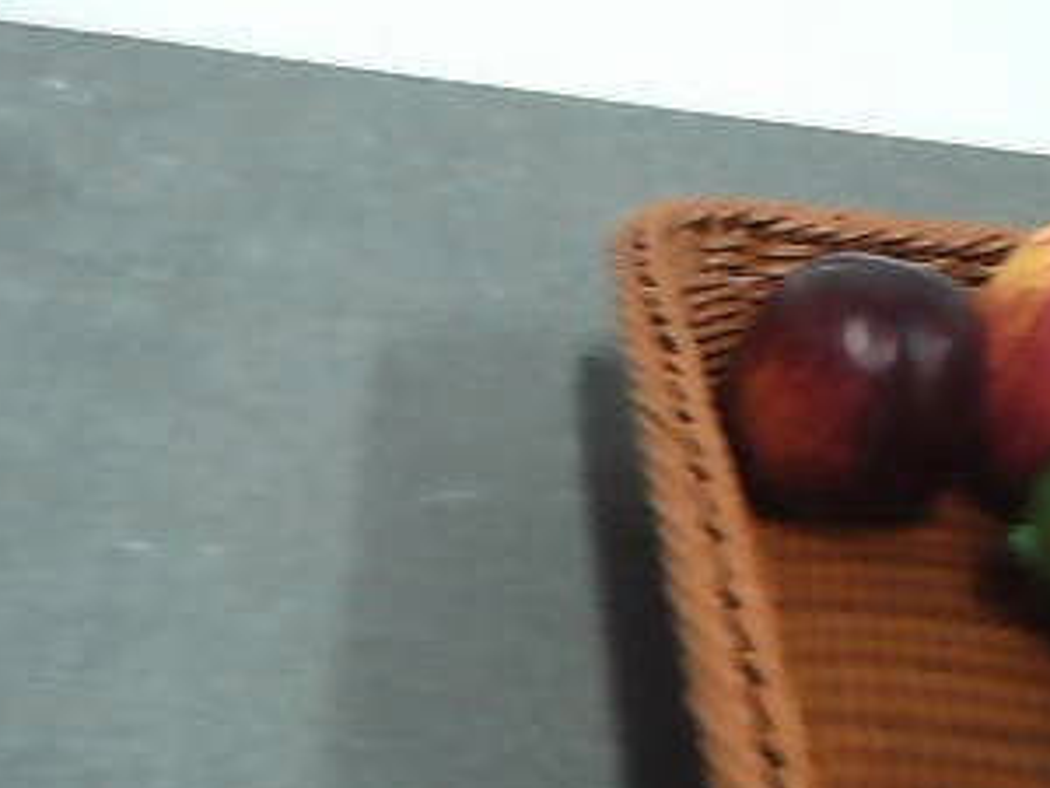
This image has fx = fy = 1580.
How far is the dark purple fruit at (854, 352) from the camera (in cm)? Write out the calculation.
Physical size ≈ 6.5 cm
Edge pixels: (854, 253), (854, 520)
Apparent size = 520 - 253 = 267 px
Distance from the camera = focal length × physical size / apparent size = 1580 × 6.5 / 267 = 38.5 cm
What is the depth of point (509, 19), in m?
0.70
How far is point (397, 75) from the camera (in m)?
0.71
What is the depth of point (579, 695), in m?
0.34
